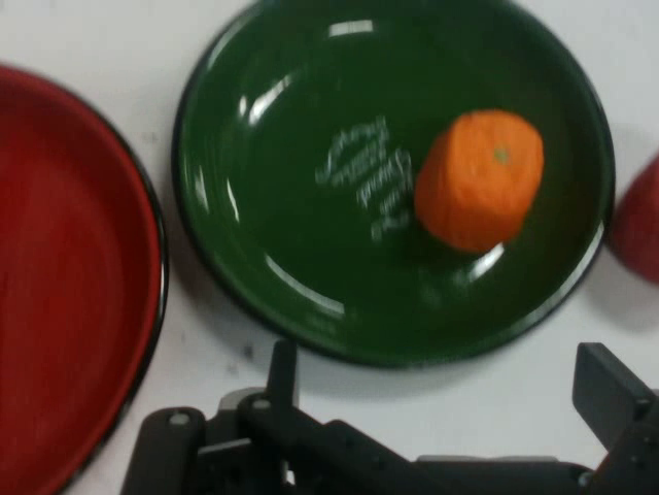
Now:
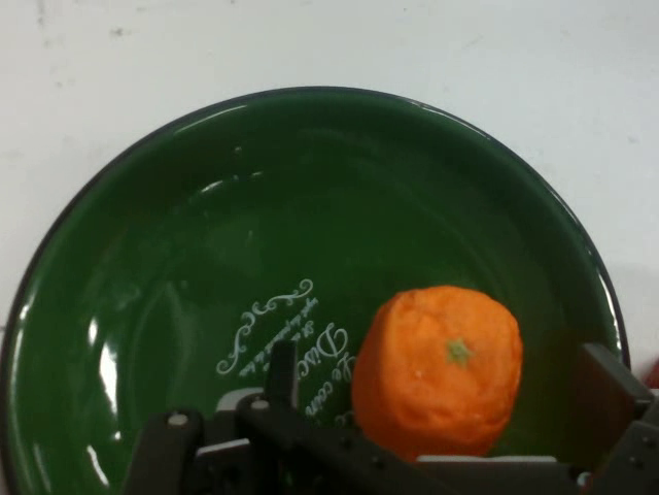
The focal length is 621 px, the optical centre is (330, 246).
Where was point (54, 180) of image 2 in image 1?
[181, 35]
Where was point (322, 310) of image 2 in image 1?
[392, 140]
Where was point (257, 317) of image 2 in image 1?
[344, 144]
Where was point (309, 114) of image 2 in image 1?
out of view
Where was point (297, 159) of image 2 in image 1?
[375, 26]
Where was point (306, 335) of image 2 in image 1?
[380, 158]
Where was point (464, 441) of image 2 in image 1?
[501, 213]
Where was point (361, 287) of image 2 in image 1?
[422, 126]
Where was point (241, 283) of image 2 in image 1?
[331, 119]
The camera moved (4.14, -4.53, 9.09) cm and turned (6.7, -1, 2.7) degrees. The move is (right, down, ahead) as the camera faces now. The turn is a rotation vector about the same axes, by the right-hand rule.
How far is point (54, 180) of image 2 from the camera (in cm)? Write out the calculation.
Match in image 1: (181, 35)
Lens distortion: small
Corrected for the turn = (181, 35) rotated by (-6.7, 1, -2.7) degrees = (189, 121)
Shift in x = 189 − 54 = 135 px
Pixels from centre = 189 − 330 = -141 px
Depth = (focal length × move right − pixels from centre × move ahead) / shift = (621 × 4.14 − (-141) × 9.09) / 135 = (2570.94 − (-1281.69)) / 135 = 3852.63 / 135 = 28.5 cm
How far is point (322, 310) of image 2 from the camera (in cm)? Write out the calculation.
Match in image 1: (392, 140)
Lens distortion: small
Corrected for the turn = (392, 140) rotated by (-6.7, 1, -2.7) degrees = (399, 210)
Shift in y = 210 − 310 = -100 px
Pixels from centre = 210 − 246 = -36 px
Depth = (focal length × move down − pixels from centre × move ahead) / shift = (621 × (-4.53) − (-36) × 9.09) / (-100) = (-2813.13 − (-327.24)) / (-100) = -2485.89 / (-100) = 24.9 cm
